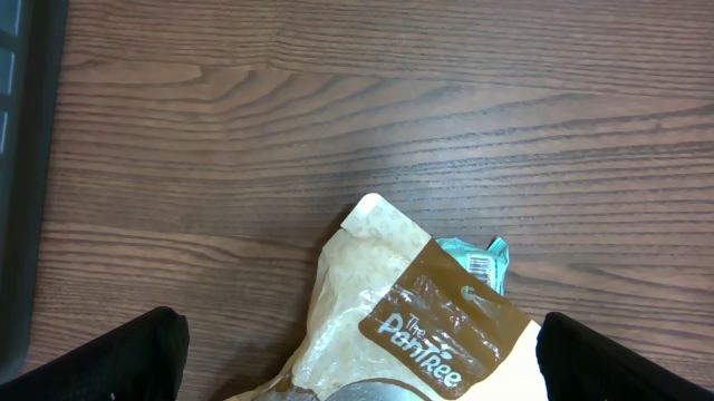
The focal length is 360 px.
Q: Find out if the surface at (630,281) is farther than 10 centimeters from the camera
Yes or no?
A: Yes
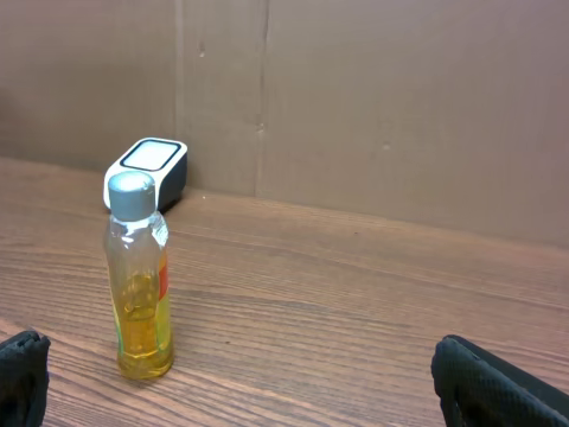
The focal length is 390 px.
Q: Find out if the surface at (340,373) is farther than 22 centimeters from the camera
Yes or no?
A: Yes
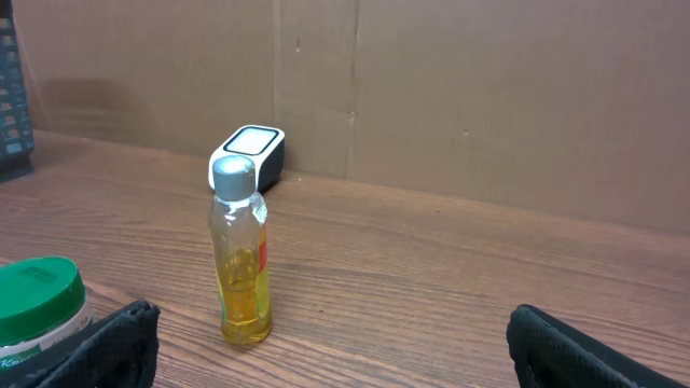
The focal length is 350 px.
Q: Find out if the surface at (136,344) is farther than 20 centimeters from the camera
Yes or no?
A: No
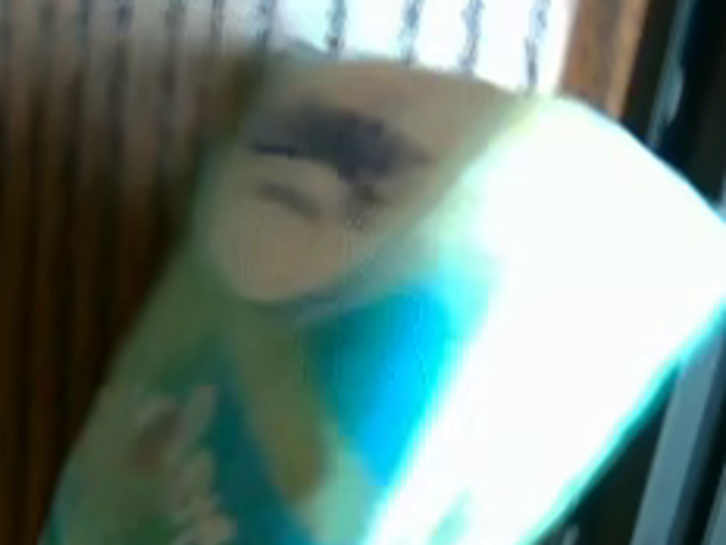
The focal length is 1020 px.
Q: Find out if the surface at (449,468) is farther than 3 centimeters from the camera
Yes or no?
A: Yes
